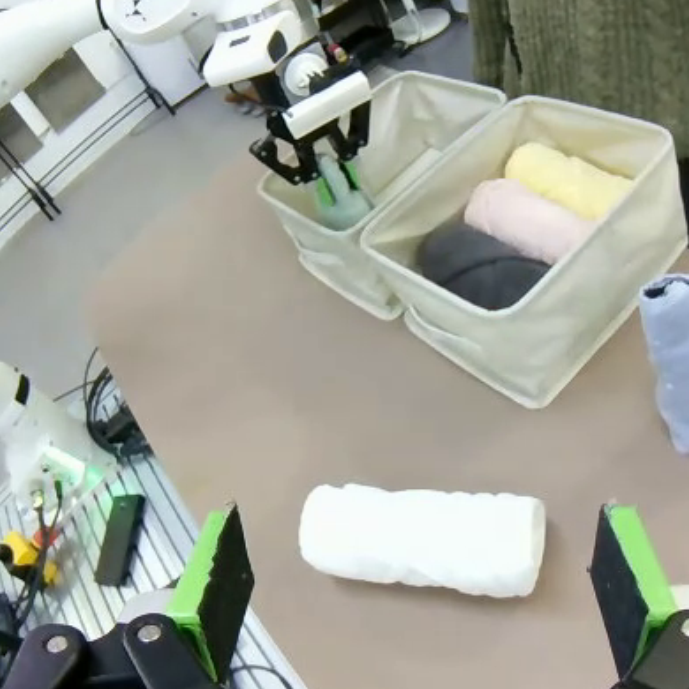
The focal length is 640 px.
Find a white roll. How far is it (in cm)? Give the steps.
Position in the image: (424, 536)
Opposite edges: (419, 586), (424, 489)
Size in pixels = √((424 - 419)² + (586 - 489)²) = 97 px
Physical size ≈ 8.2 cm
Distance = focal length · physical size / size in pixels = 640 · 8.2 / 97 = 54.1 cm
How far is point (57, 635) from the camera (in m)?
0.091
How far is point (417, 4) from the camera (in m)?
3.397
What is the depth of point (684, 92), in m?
0.635
